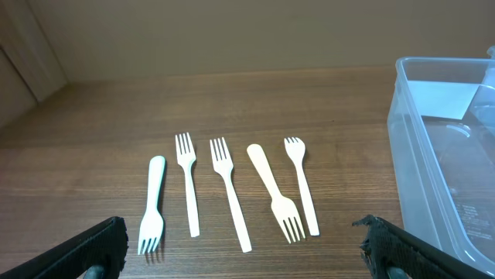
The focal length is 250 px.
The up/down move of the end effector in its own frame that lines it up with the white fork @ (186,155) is 11 centimetres down.
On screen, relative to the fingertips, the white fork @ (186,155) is higher.
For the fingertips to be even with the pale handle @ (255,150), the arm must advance 25 centimetres.
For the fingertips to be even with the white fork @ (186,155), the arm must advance 26 centimetres.
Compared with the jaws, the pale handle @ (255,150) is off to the right.
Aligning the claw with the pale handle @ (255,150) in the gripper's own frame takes 1 centimetre right and 10 centimetres down.
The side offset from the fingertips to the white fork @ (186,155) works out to 9 centimetres left.
